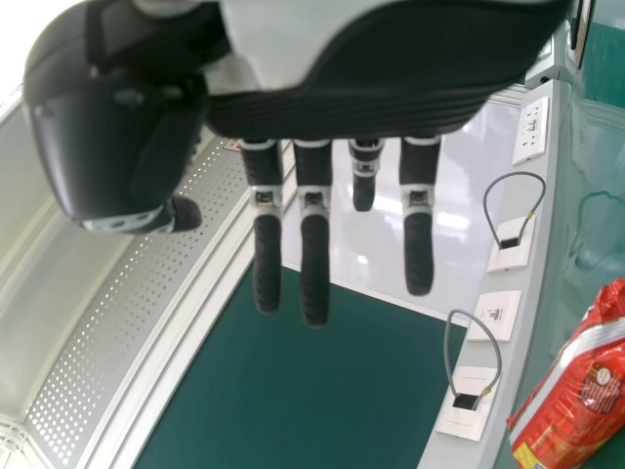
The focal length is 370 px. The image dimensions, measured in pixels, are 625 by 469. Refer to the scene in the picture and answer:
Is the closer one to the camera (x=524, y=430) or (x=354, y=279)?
(x=524, y=430)

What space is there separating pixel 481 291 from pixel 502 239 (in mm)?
110

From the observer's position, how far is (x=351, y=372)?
597 mm

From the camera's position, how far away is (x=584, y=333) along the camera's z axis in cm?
15.8

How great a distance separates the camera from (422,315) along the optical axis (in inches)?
24.68

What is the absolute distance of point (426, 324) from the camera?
2.012 ft

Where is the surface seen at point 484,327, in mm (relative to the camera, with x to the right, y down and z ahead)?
(232, 142, 526)

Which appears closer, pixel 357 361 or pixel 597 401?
pixel 597 401

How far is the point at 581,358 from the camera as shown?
0.495ft

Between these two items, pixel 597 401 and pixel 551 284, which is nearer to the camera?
pixel 597 401

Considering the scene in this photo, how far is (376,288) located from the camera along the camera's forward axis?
667 millimetres

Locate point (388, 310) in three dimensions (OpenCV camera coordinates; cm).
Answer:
(9.9, 13.5, 64.6)

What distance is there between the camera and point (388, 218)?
2.444 ft

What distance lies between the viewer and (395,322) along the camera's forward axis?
63.0 cm

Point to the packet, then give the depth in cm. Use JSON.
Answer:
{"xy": [582, 390], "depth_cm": 14.5}

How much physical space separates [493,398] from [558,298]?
0.171 meters

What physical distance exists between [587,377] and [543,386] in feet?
0.142

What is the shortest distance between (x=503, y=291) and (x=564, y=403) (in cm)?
43.5
